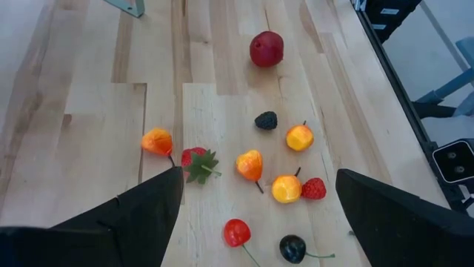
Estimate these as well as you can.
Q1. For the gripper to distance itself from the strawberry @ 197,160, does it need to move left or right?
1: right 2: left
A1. 1

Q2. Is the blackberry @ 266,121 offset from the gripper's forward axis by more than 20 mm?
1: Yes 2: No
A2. 1

